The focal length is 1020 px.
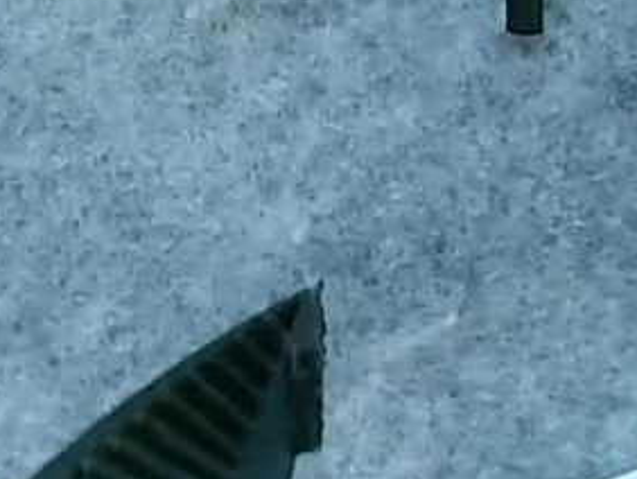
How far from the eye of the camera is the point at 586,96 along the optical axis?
144 millimetres

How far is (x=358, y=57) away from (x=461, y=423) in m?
0.057

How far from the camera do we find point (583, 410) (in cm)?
15.0

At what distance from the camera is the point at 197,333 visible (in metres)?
0.160

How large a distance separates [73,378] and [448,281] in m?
0.062

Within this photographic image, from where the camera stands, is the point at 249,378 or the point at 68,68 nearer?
the point at 249,378

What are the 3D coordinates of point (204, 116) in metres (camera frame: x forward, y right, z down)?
(0.156, -0.017, -0.019)

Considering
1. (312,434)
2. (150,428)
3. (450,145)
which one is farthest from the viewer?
(450,145)

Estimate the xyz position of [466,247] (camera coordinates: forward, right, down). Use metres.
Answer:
(0.151, 0.022, 0.001)

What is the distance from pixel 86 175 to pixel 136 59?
0.020 metres

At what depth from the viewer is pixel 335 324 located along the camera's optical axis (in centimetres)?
15.6

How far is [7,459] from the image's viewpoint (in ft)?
0.556

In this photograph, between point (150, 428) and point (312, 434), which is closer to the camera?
point (150, 428)

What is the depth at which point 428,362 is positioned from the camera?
0.154 meters

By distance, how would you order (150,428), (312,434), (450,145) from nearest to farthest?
(150,428) → (312,434) → (450,145)

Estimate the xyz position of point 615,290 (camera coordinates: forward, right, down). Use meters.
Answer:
(0.147, 0.043, 0.007)

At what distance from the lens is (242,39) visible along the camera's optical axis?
154mm

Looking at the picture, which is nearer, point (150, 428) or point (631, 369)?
point (150, 428)

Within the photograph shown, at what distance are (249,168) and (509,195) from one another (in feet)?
0.130

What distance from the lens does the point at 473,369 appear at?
153mm

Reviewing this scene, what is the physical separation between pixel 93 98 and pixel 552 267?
2.95 inches

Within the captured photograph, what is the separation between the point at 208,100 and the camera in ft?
0.512
